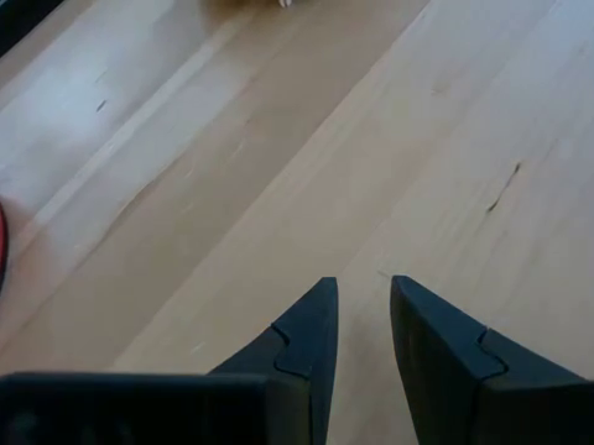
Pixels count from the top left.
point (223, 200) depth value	16.6 cm
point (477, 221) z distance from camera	13.2 cm
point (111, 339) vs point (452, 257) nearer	Point (452, 257)
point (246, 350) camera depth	6.6 cm
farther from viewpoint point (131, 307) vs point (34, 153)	Point (34, 153)
